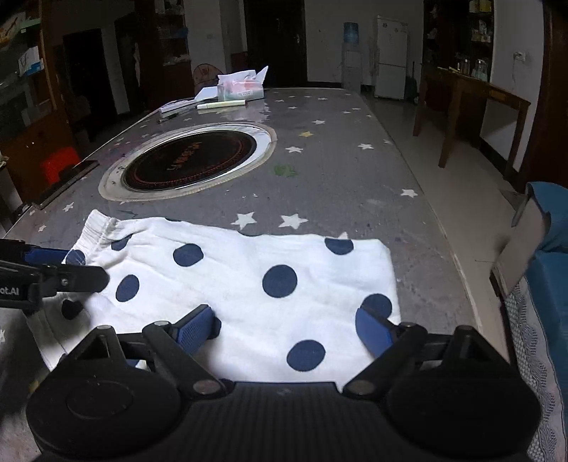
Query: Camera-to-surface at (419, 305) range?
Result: 17.2 centimetres.
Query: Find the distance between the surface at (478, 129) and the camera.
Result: 207.9 centimetres.
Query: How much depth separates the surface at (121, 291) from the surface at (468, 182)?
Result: 150.0 centimetres.
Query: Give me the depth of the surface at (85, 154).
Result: 268.9 centimetres.
